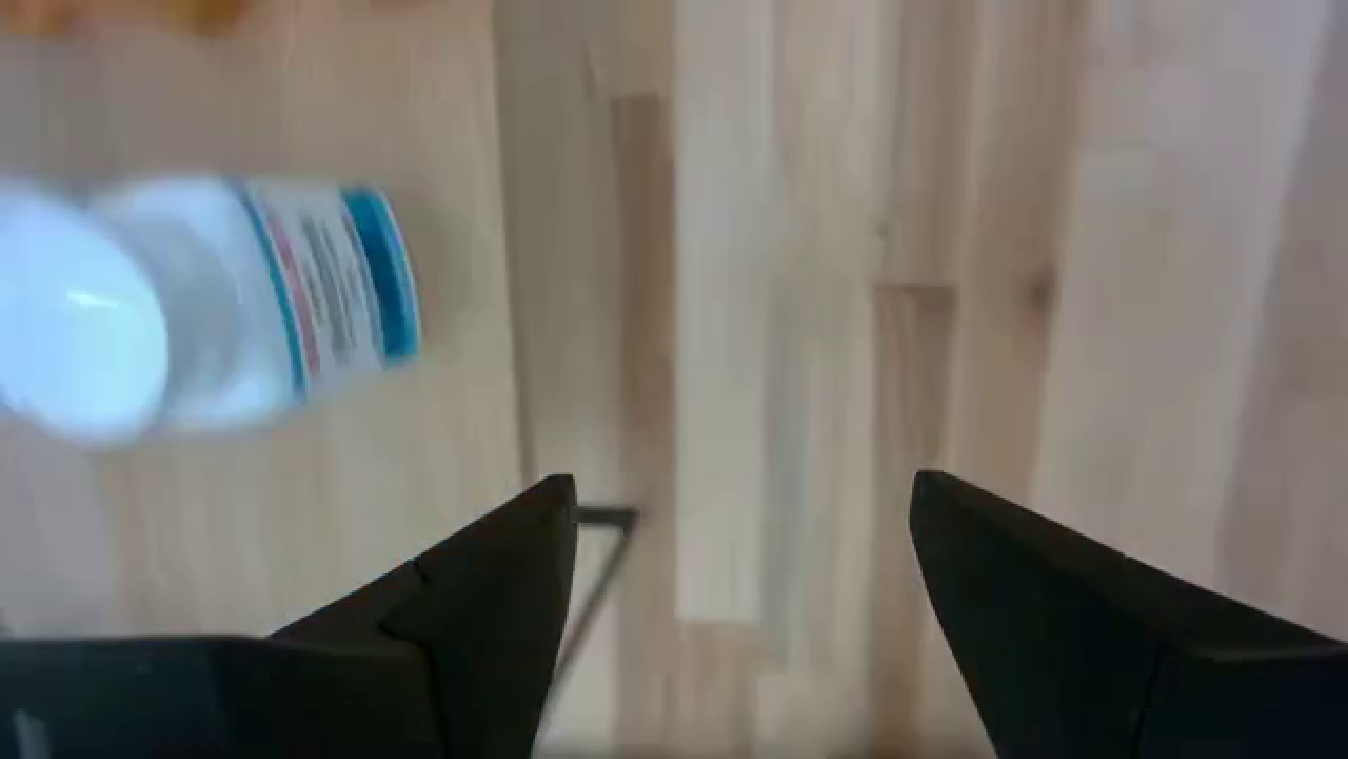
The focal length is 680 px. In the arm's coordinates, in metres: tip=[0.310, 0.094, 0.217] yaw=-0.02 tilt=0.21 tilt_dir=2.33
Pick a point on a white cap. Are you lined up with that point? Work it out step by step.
White cap: pixel (81, 308)
Going straight down, the gripper lands at: (771, 332)
Error right in the picture ≈ -0.117 m
Error up in the picture ≈ 0.031 m
Picture right, in the arm's axes = (cos(yaw), sin(yaw)) = (cos(-0.02), sin(-0.02)) = (1.000, -0.020)
Picture up, in the arm's axes = (-sin(yaw), cos(yaw)) = (0.020, 1.000)
Move = error right · picture right + error up · picture up = -0.117 · (1.000, -0.020) + 0.031 · (0.020, 1.000) = (-0.116, 0.033) m
Target = tip + move = (0.310, 0.094) + (-0.116, 0.033) = (0.194, 0.127) m
Length of the move = √((-0.116)² + 0.033²) = 0.121 m
Lined up (within 0.02 m)? 0.121 ≥ 0.02, so no
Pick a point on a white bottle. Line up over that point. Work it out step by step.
White bottle: pixel (207, 296)
Going straight down, the gripper lands at: (771, 332)
Error right in the picture ≈ -0.099 m
Error up in the picture ≈ 0.033 m
Picture right, in the arm's axes = (cos(yaw), sin(yaw)) = (cos(-0.02), sin(-0.02)) = (1.000, -0.020)
Picture up, in the arm's axes = (-sin(yaw), cos(yaw)) = (0.020, 1.000)
Move = error right · picture right + error up · picture up = -0.099 · (1.000, -0.020) + 0.033 · (0.020, 1.000) = (-0.098, 0.035) m
Target = tip + move = (0.310, 0.094) + (-0.098, 0.035) = (0.212, 0.129) m
Length of the move = √((-0.098)² + 0.035²) = 0.104 m
Lined up before moving (within 0.02 m)? 0.104 ≥ 0.02, so no
